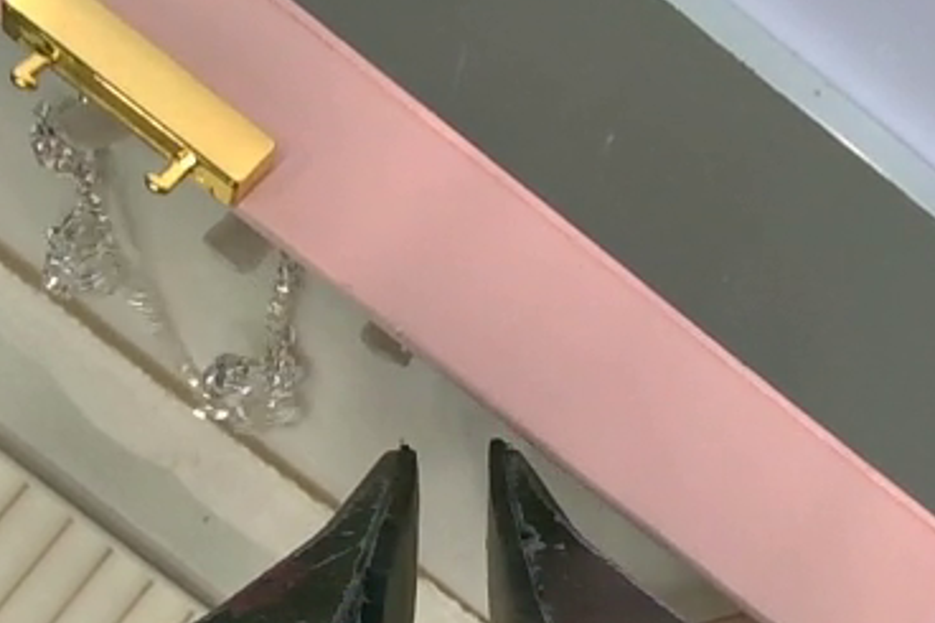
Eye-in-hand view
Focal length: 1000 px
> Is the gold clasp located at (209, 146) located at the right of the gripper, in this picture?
No.
